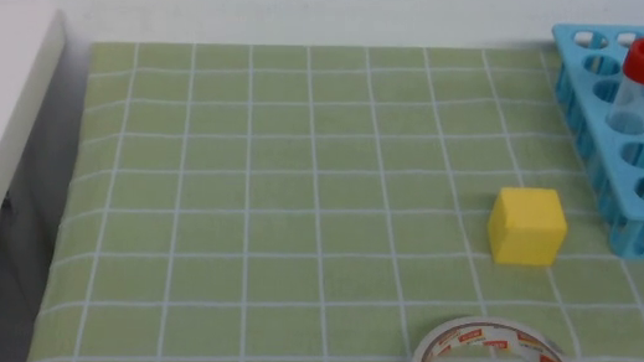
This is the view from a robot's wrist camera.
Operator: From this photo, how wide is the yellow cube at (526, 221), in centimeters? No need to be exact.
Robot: approximately 5 cm
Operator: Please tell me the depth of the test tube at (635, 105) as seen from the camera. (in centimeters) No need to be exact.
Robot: approximately 52 cm
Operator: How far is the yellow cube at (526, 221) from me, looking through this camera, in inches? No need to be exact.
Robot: approximately 19 in
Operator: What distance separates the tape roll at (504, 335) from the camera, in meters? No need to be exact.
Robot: approximately 0.46 m
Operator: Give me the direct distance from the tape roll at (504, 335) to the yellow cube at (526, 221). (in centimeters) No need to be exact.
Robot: approximately 8 cm
